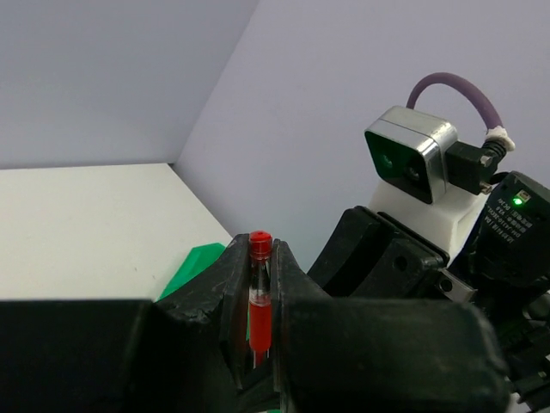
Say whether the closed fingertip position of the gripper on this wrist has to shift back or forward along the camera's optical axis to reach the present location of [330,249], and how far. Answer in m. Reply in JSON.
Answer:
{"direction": "forward", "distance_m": 0.036}

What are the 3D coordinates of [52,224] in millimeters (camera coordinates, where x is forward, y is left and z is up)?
(581, 387, -27)

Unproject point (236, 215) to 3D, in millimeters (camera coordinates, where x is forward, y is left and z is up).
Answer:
(917, 104, -16)

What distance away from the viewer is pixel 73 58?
0.58 metres

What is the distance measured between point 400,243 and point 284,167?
672 millimetres

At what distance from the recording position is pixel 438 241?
0.17m

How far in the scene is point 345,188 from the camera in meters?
0.75

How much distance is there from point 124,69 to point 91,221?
0.31 metres

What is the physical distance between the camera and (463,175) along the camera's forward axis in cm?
15.6

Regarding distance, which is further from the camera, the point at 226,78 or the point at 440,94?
the point at 226,78

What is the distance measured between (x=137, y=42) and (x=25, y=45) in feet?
0.62

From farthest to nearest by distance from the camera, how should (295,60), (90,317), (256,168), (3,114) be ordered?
(256,168) > (295,60) > (3,114) > (90,317)

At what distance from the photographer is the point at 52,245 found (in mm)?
553

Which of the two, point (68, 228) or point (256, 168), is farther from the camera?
point (256, 168)

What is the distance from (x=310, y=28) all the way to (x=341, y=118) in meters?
0.21

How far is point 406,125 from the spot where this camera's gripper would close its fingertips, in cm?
9.0

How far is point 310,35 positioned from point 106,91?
0.45m

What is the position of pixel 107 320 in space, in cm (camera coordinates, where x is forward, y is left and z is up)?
(3.3, 1.6, -1.1)

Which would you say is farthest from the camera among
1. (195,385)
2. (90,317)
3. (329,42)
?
(329,42)

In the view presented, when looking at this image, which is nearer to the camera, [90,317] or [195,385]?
[90,317]

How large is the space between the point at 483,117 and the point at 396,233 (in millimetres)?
66

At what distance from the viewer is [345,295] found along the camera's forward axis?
0.18 meters

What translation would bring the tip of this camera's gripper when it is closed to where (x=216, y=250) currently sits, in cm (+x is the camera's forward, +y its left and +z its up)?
(55.4, 11.5, -6.9)

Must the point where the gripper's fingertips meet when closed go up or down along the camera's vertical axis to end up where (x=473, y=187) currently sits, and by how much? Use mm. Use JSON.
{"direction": "up", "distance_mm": 27}

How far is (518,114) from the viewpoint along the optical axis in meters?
0.57

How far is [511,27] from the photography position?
1.832ft

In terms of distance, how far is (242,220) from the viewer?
909mm
